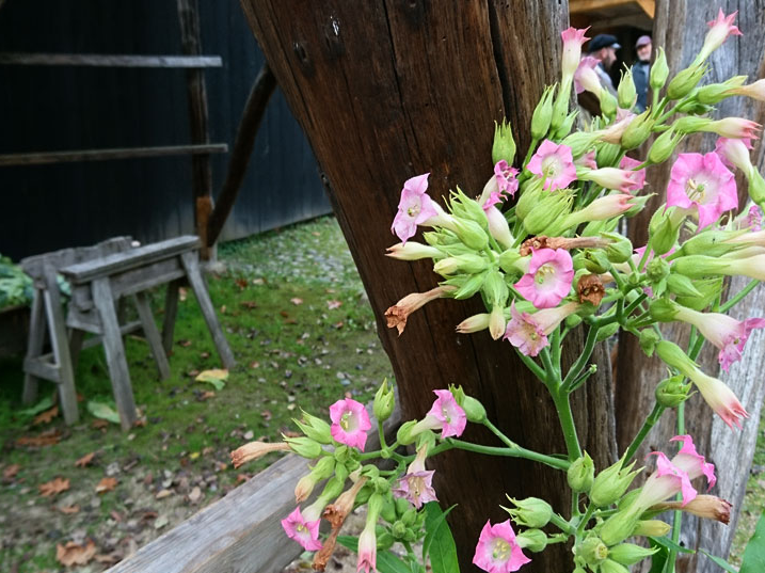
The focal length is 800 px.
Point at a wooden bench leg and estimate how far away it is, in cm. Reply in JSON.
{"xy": [61, 348], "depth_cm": 365.0}
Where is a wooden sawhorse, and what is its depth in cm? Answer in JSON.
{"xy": [101, 313], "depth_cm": 356.3}
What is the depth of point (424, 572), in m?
1.340
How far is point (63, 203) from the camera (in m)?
5.262
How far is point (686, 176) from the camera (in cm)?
116.4
